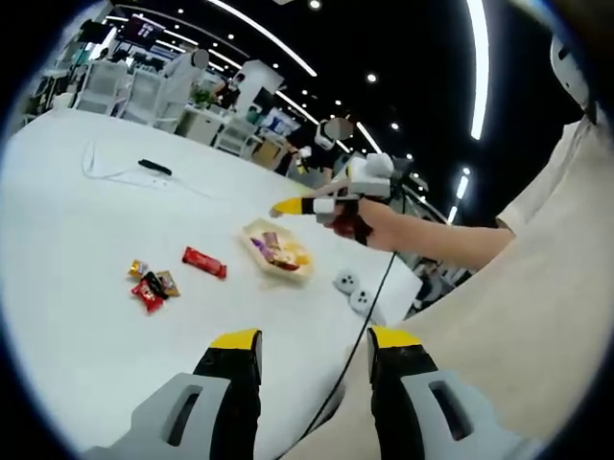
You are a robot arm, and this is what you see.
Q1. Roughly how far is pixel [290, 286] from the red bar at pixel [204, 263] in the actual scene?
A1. Approx. 7.8 in

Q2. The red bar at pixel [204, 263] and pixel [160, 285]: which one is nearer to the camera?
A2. Pixel [160, 285]

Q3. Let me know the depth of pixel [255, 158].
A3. Approx. 171.0 in

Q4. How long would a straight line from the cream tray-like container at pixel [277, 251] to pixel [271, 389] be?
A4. Approx. 12.9 in

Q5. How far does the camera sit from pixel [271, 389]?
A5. Approx. 8.3 in

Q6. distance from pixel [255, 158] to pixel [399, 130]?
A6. Approx. 137.7 in

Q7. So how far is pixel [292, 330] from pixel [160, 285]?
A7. Approx. 9.1 in

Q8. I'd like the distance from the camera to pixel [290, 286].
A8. Approx. 17.4 in

